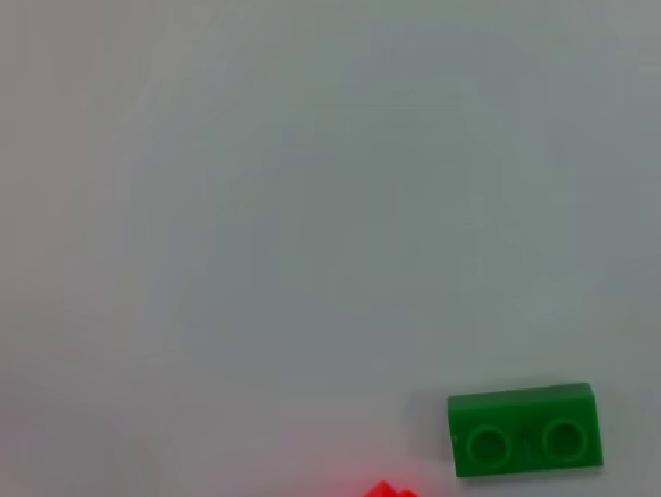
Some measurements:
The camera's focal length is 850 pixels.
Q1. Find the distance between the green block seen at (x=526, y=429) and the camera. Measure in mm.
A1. approx. 178 millimetres

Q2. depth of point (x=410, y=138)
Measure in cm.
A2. approx. 18.4 centimetres

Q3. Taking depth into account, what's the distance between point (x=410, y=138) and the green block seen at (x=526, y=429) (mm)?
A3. approx. 67 millimetres

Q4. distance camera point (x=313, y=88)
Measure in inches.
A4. approx. 7.3 inches

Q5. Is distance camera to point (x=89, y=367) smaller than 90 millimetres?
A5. no

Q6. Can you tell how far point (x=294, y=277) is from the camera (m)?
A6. approx. 0.192 metres

